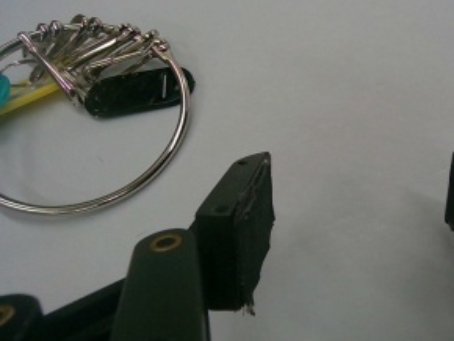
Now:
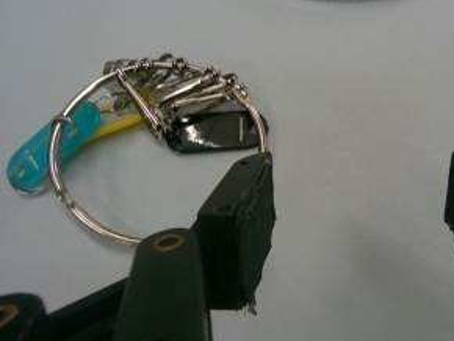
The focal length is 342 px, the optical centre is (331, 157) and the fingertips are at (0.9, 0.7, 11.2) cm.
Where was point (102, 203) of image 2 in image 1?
[17, 177]
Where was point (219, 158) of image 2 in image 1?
[143, 120]
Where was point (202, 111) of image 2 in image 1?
[123, 74]
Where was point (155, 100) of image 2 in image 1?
[66, 63]
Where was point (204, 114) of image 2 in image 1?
[125, 77]
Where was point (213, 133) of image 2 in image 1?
[136, 95]
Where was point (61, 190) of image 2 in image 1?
out of view
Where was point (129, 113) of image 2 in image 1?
[45, 83]
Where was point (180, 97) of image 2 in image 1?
[95, 59]
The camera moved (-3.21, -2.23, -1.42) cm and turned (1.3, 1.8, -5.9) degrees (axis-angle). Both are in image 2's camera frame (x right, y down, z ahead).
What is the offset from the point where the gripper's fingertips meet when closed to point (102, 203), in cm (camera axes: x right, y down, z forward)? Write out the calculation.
Match in image 1: (17, 177)
Lens distortion: small
With the camera's turn undone = (17, 177) rotated by (-1.3, -1.8, 5.9) degrees = (-4, 152)
Parallax in x = -4 − 102 = -106 px
Pixels from centre = -4 − 331 = -335 px
Depth = (focal length × move right − pixels from centre × move ahead) ÷ parallax = (342 × (-3.21) − (-335) × (-1.42)) ÷ (-106) = (-1097.82 − 475.7) ÷ (-106) = -1573.52 ÷ (-106) = 14.8 cm
Right of the camera = (x − centre x) × depth ÷ focal length = (102 − 331) × 14.8 ÷ 342 = -9.9 cm
Down from the camera = (y − centre y) × depth ÷ focal length = (203 − 157) × 14.8 ÷ 342 = 2.0 cm
From the fingertips = (right, down, depth) − fingertips = (-9.9, 2.0, 14.8) − (0.9, 0.7, 11.2) = (-10.8, 1.3, 3.6) cm
If I closed now, would that point be between the fingertips? no
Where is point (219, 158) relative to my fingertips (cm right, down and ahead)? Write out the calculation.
Match in image 1: (143, 120)
Lens distortion: small
With the camera's turn undone = (143, 120) rotated by (-1.3, -1.8, 5.9) degrees = (134, 107)
Parallax in x = 134 − 219 = -85 px
Pixels from centre = 134 − 331 = -197 px
Depth = (focal length × move right − pixels from centre × move ahead) ÷ parallax = (342 × (-3.21) − (-197) × (-1.42)) ÷ (-85) = (-1097.82 − 279.74) ÷ (-85) = -1377.56 ÷ (-85) = 16.2 cm
Right of the camera = (x − centre x) × depth ÷ focal length = (219 − 331) × 16.2 ÷ 342 = -5.3 cm
Down from the camera = (y − centre y) × depth ÷ focal length = (158 − 157) × 16.2 ÷ 342 = 0.0 cm
From the fingertips = (right, down, depth) − fingertips = (-5.3, 0.0, 16.2) − (0.9, 0.7, 11.2) = (-6.2, -0.7, 5.0) cm
If I closed now, would that point be between the fingertips? no
